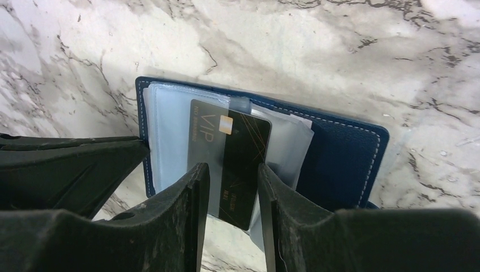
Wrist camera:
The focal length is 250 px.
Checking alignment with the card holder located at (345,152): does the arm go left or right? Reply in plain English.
From the hand's current position, the card holder located at (345,152) is to the right.
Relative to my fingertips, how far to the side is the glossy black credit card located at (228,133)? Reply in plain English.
The arm's lateral step to align the jaws with the glossy black credit card is 0.1 in left.
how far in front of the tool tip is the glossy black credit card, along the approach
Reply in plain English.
The remaining forward travel before the fingers are even with the glossy black credit card is 0.7 in.
